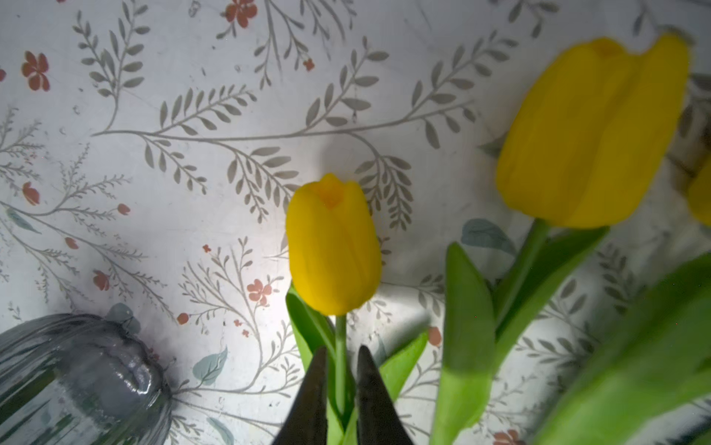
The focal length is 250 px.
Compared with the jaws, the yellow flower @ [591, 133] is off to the right.
